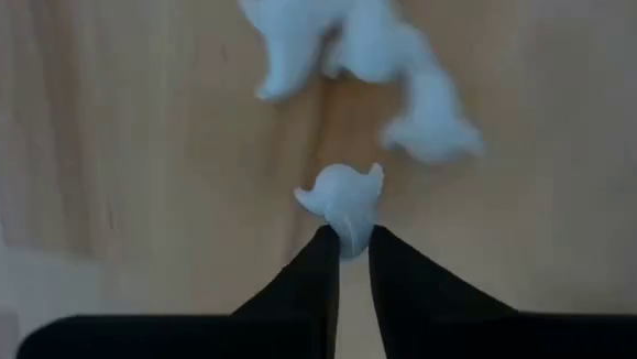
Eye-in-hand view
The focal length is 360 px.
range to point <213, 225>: 0.12 m.
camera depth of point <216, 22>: 0.09 m.
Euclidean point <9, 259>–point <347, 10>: 0.14 m.
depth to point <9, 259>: 0.12 m.
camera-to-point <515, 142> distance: 0.11 m.
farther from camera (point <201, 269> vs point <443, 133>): Point <201, 269>.
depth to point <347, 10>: 0.09 m.
